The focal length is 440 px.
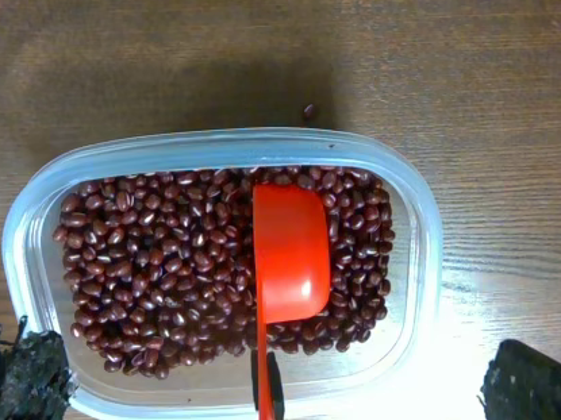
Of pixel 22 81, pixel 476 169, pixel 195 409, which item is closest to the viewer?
pixel 195 409

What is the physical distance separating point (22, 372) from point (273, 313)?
0.109m

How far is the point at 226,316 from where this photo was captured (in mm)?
195

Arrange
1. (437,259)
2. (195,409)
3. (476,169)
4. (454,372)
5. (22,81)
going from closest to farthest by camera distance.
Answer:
(437,259), (195,409), (22,81), (476,169), (454,372)

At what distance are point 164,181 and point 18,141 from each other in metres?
0.095

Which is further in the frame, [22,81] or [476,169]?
[476,169]

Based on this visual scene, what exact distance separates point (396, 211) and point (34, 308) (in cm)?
14.7

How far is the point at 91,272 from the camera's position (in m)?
0.179

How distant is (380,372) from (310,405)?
0.033 meters

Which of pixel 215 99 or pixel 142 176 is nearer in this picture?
pixel 142 176

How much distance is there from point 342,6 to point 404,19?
0.031 metres

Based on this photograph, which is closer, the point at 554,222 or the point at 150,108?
the point at 150,108

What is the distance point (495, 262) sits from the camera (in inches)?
9.87

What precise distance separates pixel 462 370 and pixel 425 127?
159 mm

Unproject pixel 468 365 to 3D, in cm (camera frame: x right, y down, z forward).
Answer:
(11.8, 9.7, 27.6)

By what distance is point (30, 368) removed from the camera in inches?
3.20

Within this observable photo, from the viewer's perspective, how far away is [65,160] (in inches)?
5.87

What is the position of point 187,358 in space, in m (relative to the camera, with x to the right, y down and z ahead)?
(-0.041, 0.066, 0.196)

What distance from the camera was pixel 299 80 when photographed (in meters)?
0.212

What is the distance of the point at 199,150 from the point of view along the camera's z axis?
15.1cm

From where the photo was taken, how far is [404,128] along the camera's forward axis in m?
0.222

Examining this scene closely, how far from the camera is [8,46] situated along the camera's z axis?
201 millimetres

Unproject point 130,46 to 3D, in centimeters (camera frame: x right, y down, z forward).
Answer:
(-7.0, -7.7, 20.3)
